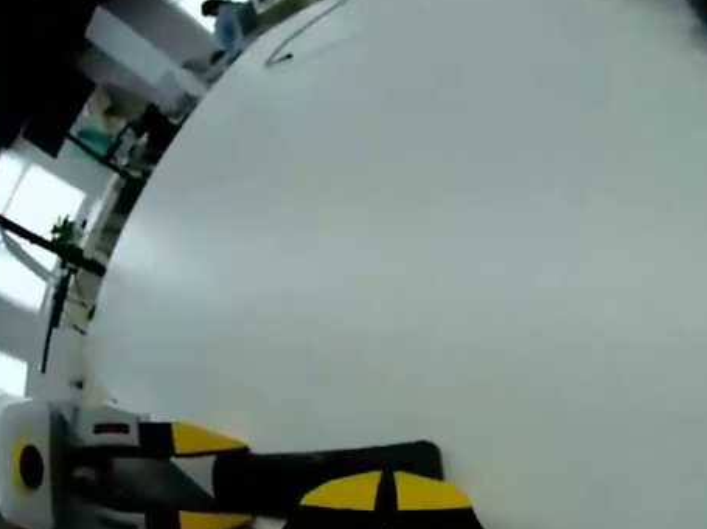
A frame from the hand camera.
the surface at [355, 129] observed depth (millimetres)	270
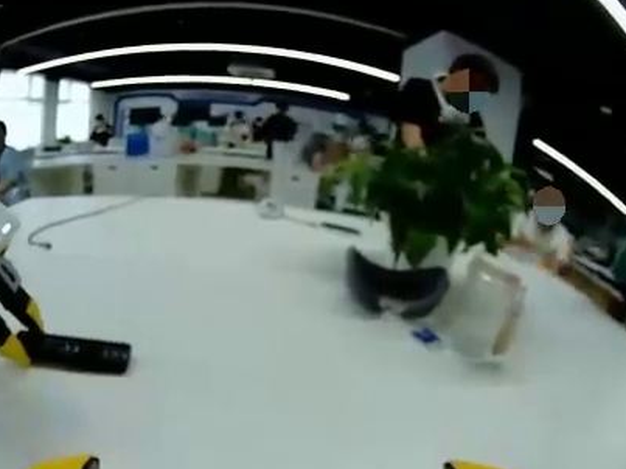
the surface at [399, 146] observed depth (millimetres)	580
